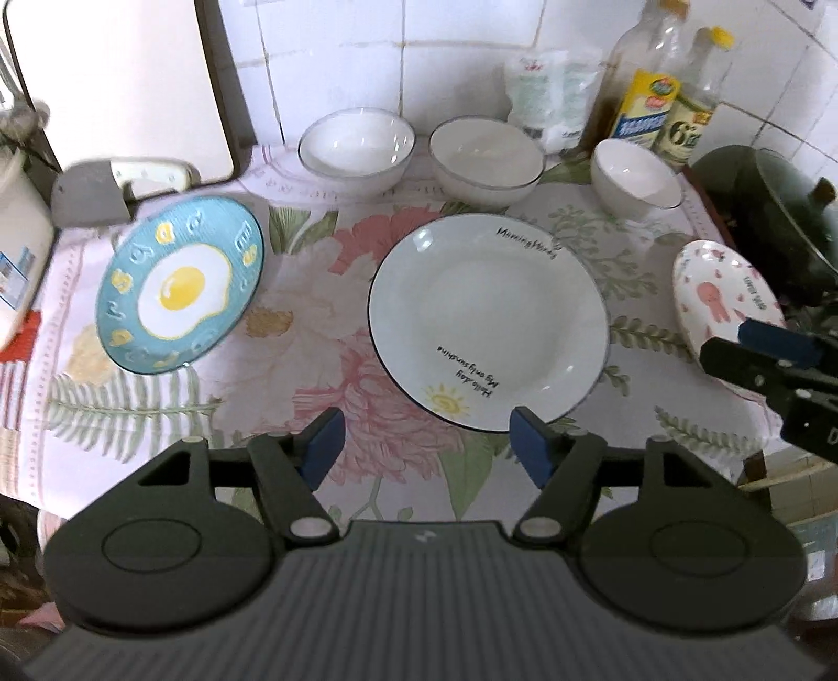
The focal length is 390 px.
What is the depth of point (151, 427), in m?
0.286
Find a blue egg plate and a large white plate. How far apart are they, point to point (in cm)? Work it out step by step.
Blue egg plate: at (181, 283), depth: about 34.8 cm
Large white plate: at (487, 320), depth: about 32.6 cm
Difference across the image: about 30.6 cm
Depth difference = 34.8 - 32.6 = 2.2 cm
Distance = sqrt(difference across the image^2 + depth difference^2) = sqrt(30.6^2 + 2.2^2) = 30.7 cm
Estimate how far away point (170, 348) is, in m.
0.315
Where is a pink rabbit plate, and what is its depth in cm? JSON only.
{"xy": [726, 309], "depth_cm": 37.1}
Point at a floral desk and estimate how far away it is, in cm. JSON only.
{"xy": [315, 377], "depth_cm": 31.8}
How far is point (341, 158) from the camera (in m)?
0.406
